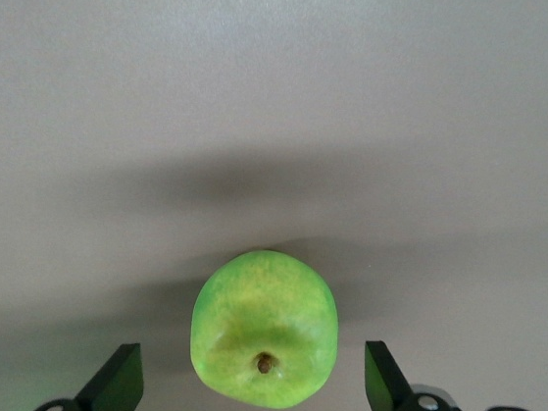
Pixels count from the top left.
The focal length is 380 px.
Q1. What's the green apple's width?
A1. 74 mm

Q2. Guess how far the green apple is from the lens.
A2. 175 mm

